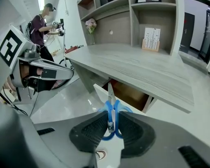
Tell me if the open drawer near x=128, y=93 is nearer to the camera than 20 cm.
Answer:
Nope.
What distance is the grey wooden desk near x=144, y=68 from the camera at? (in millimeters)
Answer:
About 170 mm from the camera.
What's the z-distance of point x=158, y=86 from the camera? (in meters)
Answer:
Roughly 0.114 m.
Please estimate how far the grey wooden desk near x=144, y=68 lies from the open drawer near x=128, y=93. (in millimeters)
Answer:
They're about 139 mm apart.
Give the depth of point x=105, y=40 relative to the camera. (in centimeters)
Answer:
Depth: 64.3 cm.
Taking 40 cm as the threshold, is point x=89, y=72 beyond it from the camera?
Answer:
Yep.
